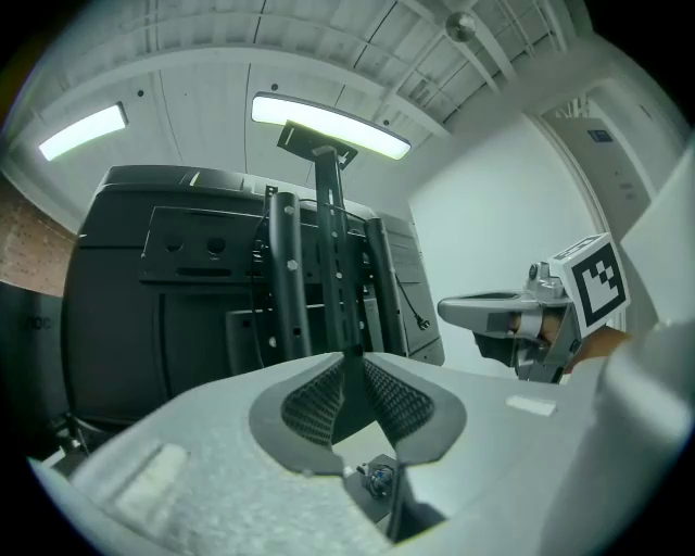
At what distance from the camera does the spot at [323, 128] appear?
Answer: Its depth is about 86 cm.
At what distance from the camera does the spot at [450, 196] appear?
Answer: Its depth is about 126 cm.
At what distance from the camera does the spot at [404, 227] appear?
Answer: Its depth is about 75 cm.
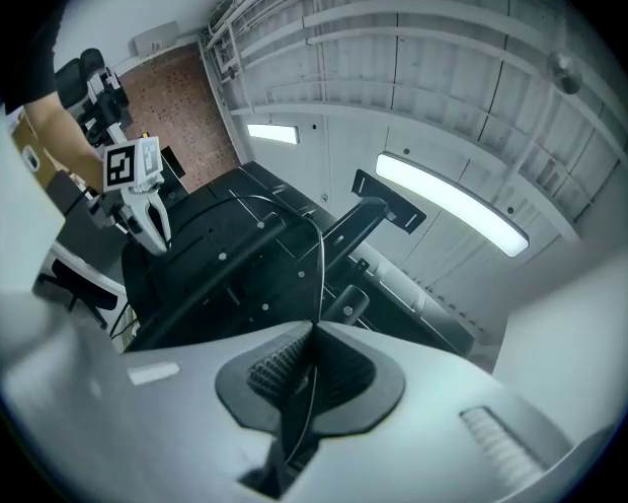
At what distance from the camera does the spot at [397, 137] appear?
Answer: Its depth is about 103 cm.
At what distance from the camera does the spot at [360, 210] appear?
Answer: Its depth is about 37 cm.
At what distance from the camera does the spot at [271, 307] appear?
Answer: Its depth is about 26 cm.
